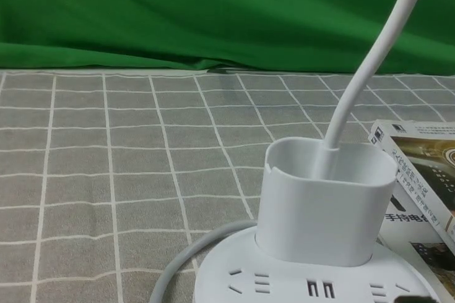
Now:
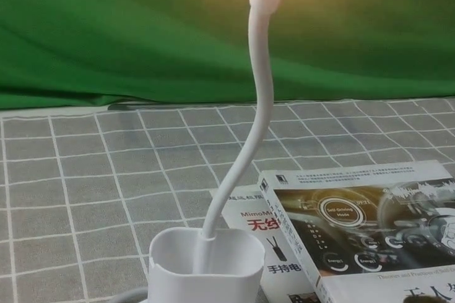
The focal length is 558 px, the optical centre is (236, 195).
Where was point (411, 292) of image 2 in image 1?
out of view
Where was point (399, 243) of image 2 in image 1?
out of view
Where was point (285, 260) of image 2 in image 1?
[404, 211]
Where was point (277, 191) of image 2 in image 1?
[394, 138]
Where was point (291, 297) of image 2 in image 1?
[414, 245]
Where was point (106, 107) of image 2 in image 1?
[205, 70]
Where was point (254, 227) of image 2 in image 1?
hidden
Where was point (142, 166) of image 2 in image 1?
[242, 121]
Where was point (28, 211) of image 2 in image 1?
[129, 150]
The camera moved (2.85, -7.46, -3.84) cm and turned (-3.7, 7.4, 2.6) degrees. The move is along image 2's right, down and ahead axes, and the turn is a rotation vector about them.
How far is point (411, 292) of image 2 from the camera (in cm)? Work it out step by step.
Match in image 1: out of view, so can't triangulate
Depth by eye ≈ 41.1 cm
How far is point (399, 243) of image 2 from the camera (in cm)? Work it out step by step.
Match in image 1: out of view, so can't triangulate
Depth by eye ≈ 45.6 cm
